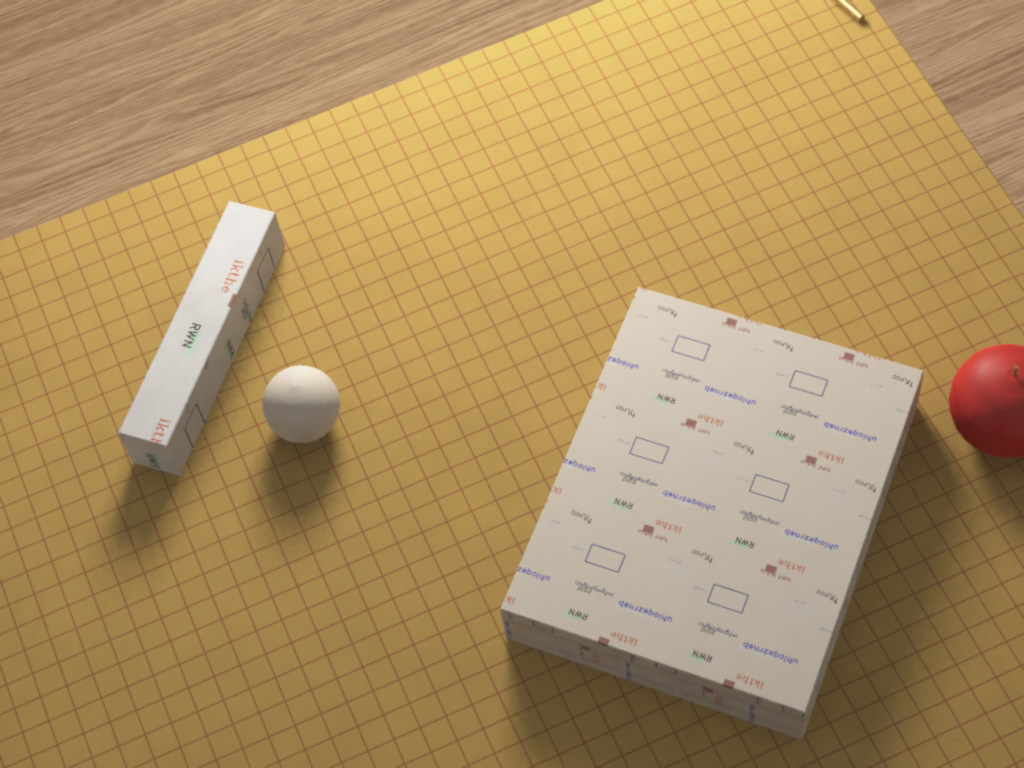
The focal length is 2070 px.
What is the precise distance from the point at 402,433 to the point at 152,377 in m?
0.179

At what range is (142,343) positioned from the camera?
4.974 ft

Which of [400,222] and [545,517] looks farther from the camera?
[400,222]

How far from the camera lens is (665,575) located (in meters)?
1.340

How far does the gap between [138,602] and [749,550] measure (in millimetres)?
417

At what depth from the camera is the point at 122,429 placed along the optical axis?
1429mm

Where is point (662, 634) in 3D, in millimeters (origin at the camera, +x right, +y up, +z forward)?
(96, -160, 1320)

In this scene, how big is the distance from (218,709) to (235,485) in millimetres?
166

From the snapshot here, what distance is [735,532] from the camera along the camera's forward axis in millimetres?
1351

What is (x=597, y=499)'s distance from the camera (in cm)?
137.0

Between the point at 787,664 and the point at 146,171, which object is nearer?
the point at 787,664

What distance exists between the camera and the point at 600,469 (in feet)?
4.531

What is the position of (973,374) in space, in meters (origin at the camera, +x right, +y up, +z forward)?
(0.307, 0.006, 1.379)

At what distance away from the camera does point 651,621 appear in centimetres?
132.5

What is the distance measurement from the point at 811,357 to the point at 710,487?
12.1 cm

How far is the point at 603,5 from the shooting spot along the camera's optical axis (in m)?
1.639

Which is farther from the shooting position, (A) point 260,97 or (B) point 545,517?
(A) point 260,97
